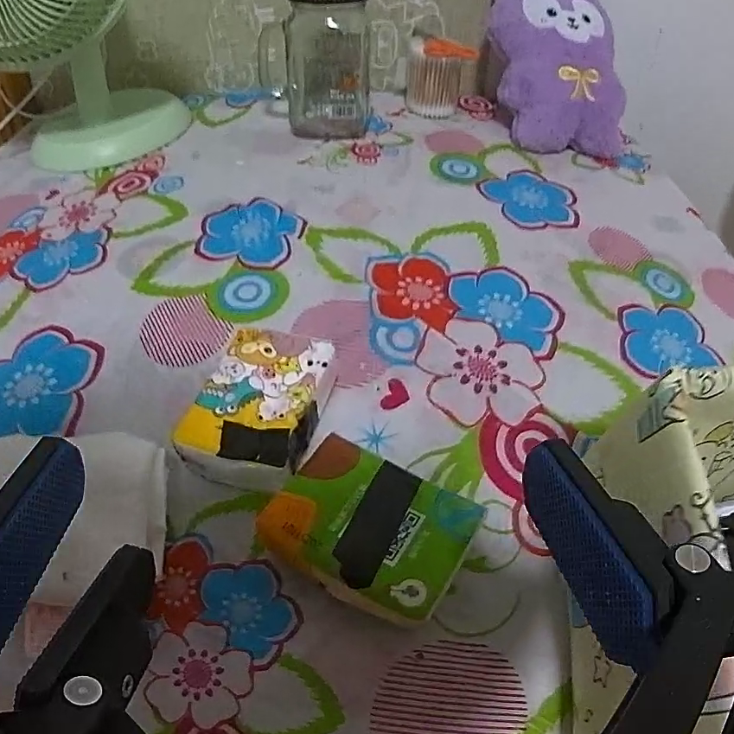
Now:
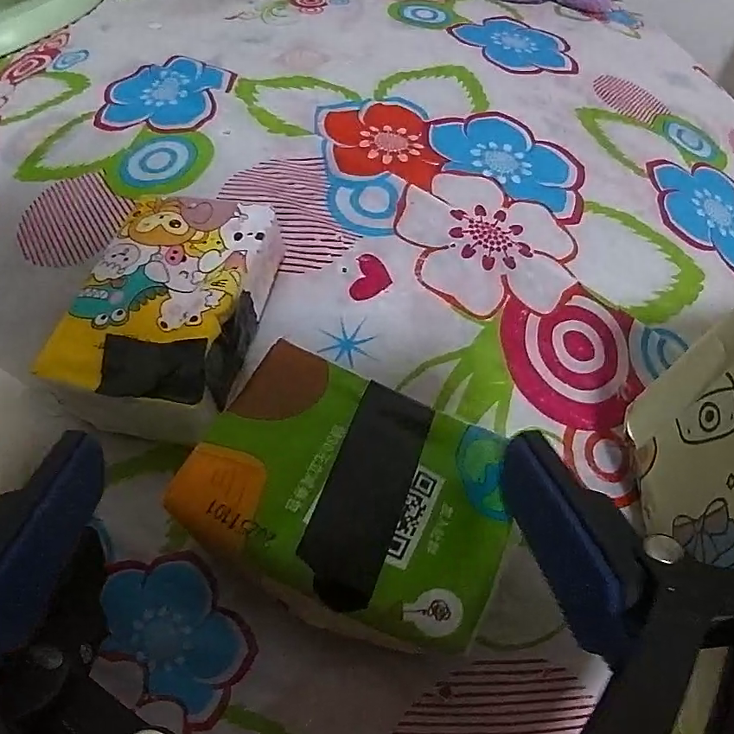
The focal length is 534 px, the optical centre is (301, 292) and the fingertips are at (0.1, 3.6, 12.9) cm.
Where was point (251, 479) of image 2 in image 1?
[309, 511]
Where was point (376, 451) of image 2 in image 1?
[385, 499]
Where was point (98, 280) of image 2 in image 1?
[216, 384]
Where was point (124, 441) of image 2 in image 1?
[227, 488]
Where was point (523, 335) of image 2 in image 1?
[495, 440]
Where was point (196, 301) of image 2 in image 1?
[282, 404]
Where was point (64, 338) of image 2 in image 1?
[193, 420]
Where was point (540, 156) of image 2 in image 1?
[531, 305]
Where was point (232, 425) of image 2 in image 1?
[300, 482]
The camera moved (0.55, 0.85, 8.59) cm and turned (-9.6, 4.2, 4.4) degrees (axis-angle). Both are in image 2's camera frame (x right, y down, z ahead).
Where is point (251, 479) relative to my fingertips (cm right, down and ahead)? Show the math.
Same point in image 1: (309, 511)
Lens distortion: too large to triangulate
Estimated depth: about 10.7 cm
Right of the camera: about -1.1 cm
Down from the camera: about 3.9 cm
Offset = (right, down, depth) - fingertips = (-1.1, 3.9, 10.7) - (0.1, 3.6, 12.9) = (-1.2, 0.3, -2.2) cm
Between the fingers? yes
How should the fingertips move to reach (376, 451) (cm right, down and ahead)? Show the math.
Same point in image 1: (385, 499)
Lens distortion: too large to triangulate
Estimated depth: about 11.0 cm
Right of the camera = (x - centre x) * depth / focal length = (376 - 301) * 11.0 / 534 = 1.5 cm
Down from the camera = (y - centre y) * depth / focal length = (451 - 292) * 11.0 / 534 = 3.3 cm
Offset = (right, down, depth) - fingertips = (1.5, 3.3, 11.0) - (0.1, 3.6, 12.9) = (1.4, -0.3, -1.9) cm
Between the fingers? yes
